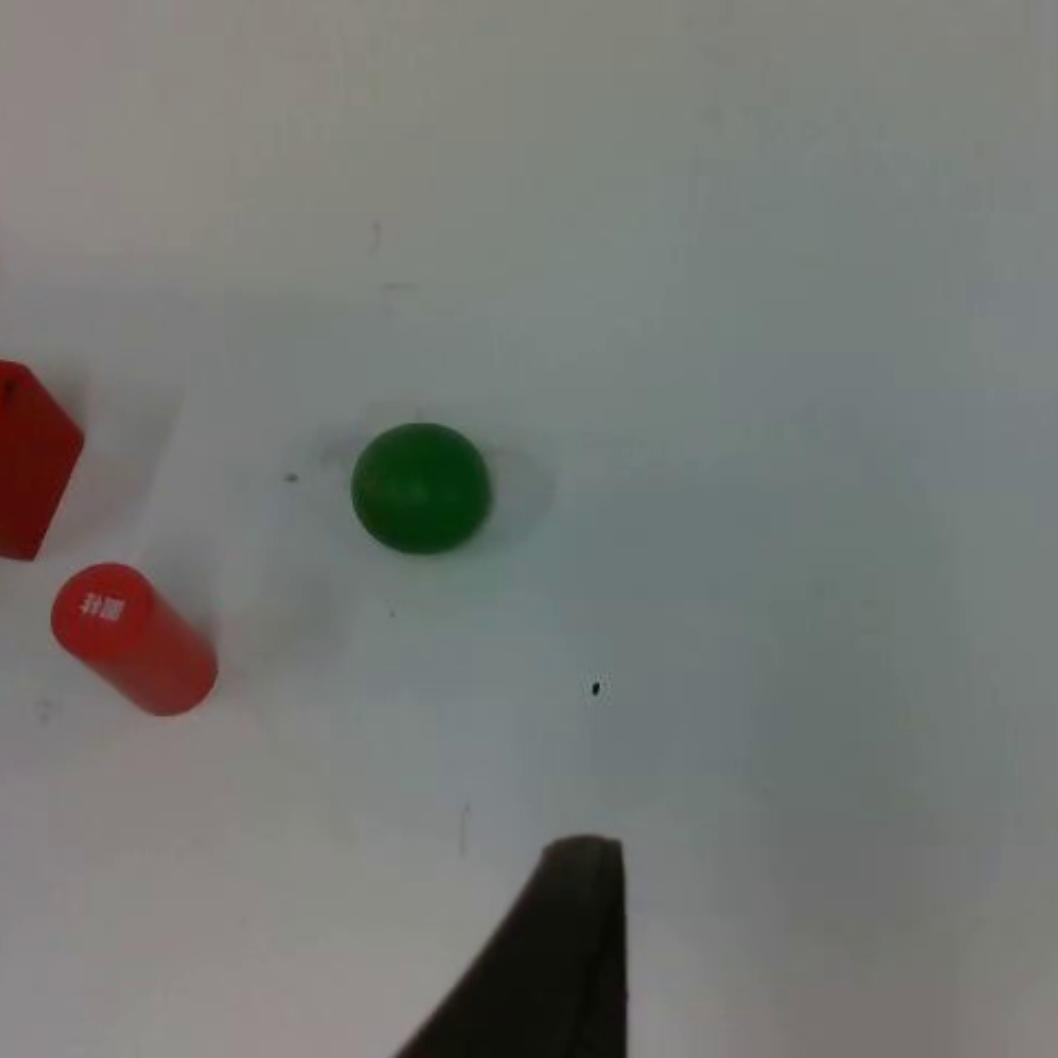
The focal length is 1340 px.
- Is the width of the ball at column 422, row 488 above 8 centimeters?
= No
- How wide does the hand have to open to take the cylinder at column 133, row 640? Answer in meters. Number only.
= 0.027
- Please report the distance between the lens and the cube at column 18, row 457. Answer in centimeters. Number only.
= 43.9
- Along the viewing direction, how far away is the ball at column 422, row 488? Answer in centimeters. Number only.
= 43.1
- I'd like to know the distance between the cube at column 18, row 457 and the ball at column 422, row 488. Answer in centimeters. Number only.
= 13.2
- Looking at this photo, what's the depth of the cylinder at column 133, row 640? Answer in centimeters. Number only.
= 38.4
